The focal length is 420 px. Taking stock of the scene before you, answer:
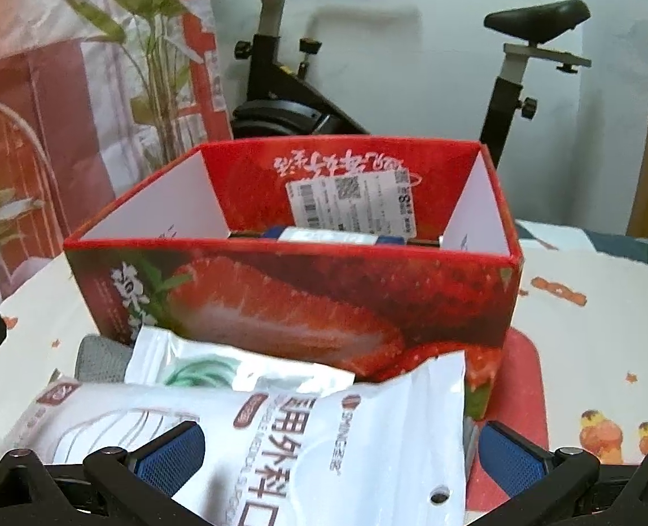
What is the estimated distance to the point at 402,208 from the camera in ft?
1.390

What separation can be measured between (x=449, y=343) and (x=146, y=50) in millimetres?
742

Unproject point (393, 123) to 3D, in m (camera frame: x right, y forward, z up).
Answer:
(0.204, 1.217, 0.426)

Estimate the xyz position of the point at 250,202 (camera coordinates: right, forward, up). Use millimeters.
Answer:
(-82, 466, 69)

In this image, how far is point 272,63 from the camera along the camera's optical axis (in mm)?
960

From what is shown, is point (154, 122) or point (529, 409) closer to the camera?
point (529, 409)

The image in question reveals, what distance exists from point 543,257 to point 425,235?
14.0 centimetres

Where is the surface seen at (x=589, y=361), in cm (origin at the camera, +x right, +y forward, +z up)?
(21.8, 28.9, -7.4)

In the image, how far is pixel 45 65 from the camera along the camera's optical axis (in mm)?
467

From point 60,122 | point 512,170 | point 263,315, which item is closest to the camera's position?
point 263,315

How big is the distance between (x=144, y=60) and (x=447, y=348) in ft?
2.401

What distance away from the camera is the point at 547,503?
5.9cm

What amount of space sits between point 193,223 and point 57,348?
19.5 cm

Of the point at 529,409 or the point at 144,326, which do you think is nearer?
the point at 529,409

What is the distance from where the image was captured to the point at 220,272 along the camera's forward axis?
9.47 inches

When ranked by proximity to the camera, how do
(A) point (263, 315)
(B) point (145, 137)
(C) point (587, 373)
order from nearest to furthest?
(A) point (263, 315), (C) point (587, 373), (B) point (145, 137)

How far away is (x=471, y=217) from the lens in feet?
1.071

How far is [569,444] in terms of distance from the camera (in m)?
0.227

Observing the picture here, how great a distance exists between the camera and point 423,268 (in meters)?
0.207

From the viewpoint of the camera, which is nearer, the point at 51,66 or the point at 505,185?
the point at 51,66

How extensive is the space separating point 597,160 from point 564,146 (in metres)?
0.257

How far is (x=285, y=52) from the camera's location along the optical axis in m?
1.009

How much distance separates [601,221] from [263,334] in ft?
2.883
